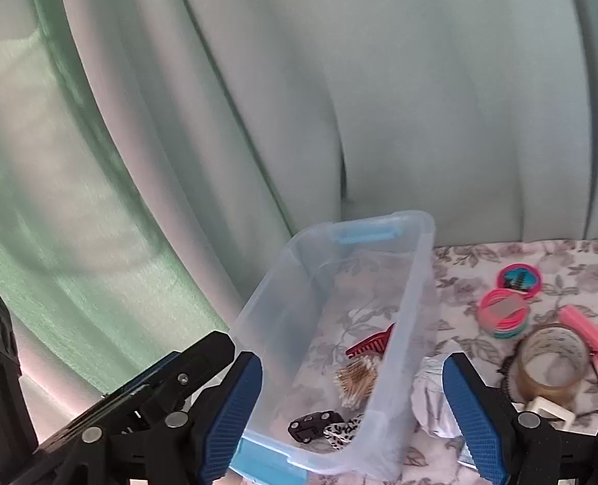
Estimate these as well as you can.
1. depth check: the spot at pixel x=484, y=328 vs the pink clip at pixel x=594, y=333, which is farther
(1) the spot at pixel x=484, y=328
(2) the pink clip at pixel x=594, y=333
(1) the spot at pixel x=484, y=328
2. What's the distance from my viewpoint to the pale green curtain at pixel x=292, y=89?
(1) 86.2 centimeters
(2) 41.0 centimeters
(2) 41.0 centimeters
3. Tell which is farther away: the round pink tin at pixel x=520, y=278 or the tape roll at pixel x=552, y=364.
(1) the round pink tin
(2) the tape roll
(1) the round pink tin
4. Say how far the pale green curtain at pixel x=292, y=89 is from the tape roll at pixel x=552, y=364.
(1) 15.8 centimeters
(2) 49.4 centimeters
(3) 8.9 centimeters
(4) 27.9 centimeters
(2) 49.4 centimeters
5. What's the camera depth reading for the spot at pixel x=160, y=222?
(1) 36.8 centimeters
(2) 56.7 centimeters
(1) 36.8 centimeters
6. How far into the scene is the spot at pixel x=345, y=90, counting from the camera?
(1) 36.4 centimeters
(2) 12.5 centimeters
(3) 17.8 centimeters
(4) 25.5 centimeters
(1) 36.4 centimeters
